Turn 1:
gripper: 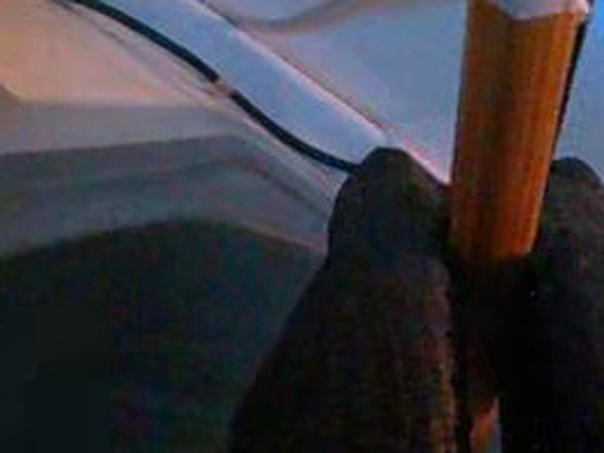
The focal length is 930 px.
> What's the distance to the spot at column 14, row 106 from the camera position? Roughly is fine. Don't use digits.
Three hundred thirty-eight millimetres.
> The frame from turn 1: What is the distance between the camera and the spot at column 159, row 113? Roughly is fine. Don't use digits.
Four hundred twenty-six millimetres.
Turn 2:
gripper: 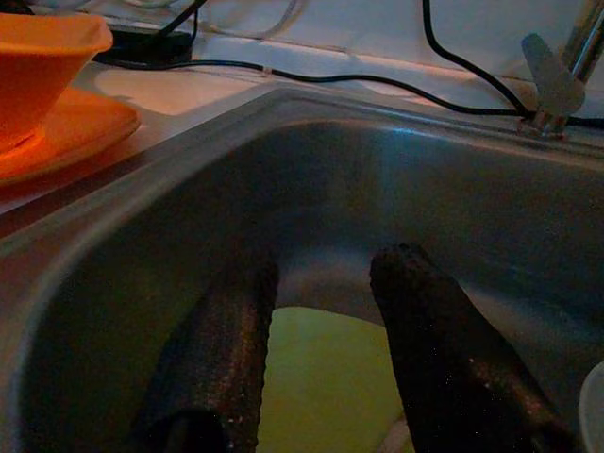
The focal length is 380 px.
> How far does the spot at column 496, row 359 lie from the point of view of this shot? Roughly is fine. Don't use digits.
Sixty-one millimetres.
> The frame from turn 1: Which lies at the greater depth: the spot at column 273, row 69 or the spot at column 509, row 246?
The spot at column 273, row 69.
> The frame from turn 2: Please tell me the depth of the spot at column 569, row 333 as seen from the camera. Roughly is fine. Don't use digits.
Three hundred forty-seven millimetres.
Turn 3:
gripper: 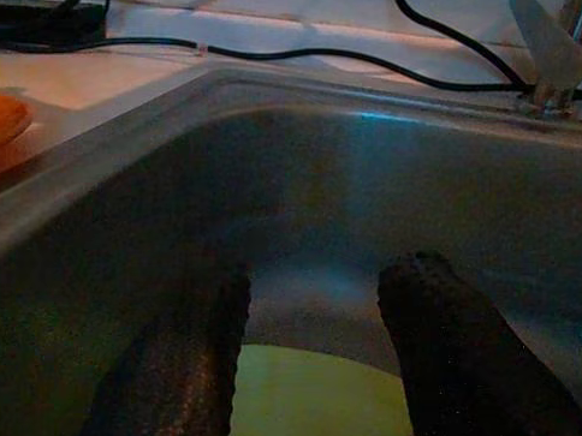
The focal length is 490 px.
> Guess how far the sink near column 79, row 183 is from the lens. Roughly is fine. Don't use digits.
Two hundred fifteen millimetres.
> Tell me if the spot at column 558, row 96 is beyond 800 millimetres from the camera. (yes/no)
No.
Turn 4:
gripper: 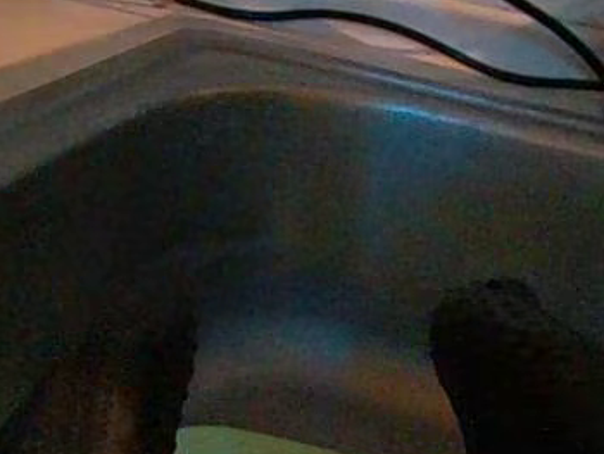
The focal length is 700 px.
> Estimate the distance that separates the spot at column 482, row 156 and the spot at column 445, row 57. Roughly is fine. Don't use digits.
Eighty-nine millimetres.
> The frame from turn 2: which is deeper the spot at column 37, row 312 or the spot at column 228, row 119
The spot at column 228, row 119.
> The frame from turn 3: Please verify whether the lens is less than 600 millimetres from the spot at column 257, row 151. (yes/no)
Yes.
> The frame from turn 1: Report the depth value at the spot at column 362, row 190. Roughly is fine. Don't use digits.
Eighty-seven millimetres.
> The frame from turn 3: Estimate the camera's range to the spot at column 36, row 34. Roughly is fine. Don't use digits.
Four hundred twenty-six millimetres.
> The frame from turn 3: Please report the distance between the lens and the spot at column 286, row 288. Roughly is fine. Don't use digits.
Three hundred eighty-six millimetres.
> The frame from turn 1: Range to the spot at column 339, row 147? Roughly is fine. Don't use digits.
Five hundred one millimetres.
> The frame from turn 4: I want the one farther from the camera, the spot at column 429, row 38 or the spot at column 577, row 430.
The spot at column 429, row 38.
